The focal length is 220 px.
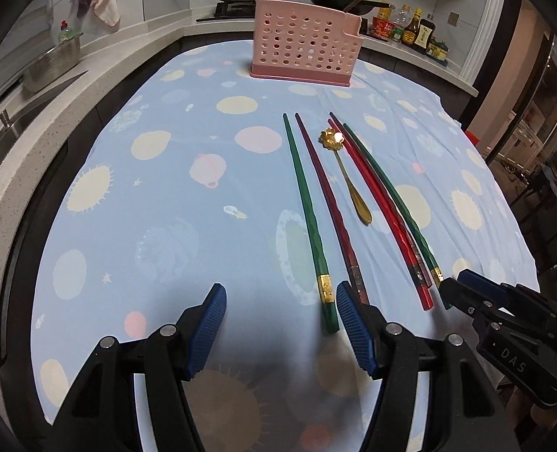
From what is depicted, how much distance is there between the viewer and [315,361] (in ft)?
0.397

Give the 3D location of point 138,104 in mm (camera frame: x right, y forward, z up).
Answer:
(-210, 250, 181)

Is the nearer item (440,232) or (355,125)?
(440,232)

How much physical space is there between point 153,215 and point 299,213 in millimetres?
120

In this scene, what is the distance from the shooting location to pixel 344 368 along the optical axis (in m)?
0.119

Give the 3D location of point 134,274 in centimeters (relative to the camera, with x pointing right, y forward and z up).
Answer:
(-10.6, 13.7, -3.5)

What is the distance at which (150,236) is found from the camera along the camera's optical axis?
0.154 m

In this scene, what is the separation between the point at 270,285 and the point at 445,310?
0.501 feet

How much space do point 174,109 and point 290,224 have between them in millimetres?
227

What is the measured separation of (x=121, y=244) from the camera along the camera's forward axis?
0.147 metres

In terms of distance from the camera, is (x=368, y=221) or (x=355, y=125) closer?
(x=368, y=221)

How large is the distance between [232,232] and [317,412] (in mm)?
139

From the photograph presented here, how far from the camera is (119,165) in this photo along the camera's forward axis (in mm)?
189

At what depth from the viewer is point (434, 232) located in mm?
185

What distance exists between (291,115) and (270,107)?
3.1 centimetres

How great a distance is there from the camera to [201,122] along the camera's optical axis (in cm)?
23.1

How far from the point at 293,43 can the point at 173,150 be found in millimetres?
256

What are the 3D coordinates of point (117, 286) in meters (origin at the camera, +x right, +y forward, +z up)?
(-0.119, 0.130, -0.045)

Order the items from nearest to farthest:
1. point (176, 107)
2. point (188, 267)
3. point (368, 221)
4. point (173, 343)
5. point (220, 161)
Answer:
point (173, 343) < point (188, 267) < point (368, 221) < point (220, 161) < point (176, 107)

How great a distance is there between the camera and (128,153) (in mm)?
199

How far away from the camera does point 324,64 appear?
0.304 meters

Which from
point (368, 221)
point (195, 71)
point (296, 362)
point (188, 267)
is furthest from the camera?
point (195, 71)

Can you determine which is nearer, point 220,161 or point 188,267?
point 188,267
